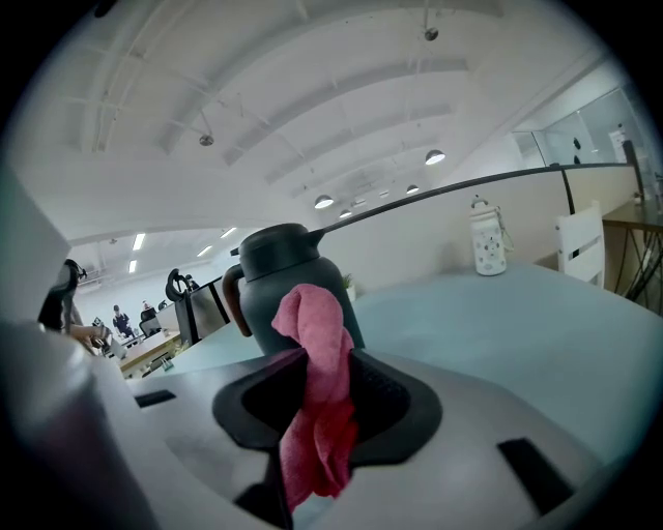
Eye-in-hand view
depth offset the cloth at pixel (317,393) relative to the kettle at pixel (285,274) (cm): -6.7
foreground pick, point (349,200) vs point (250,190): point (250,190)
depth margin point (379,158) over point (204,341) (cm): 356.1
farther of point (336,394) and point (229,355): point (229,355)
